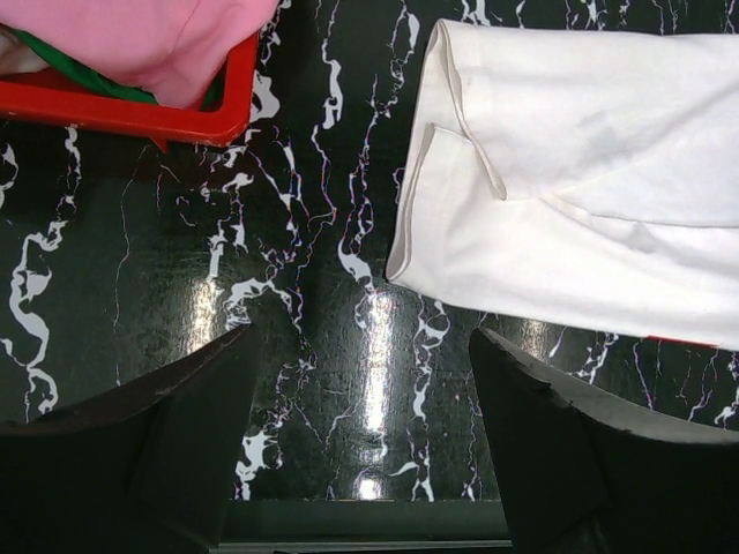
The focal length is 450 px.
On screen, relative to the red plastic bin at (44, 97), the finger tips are lower.
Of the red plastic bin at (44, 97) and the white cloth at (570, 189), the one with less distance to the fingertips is the red plastic bin.
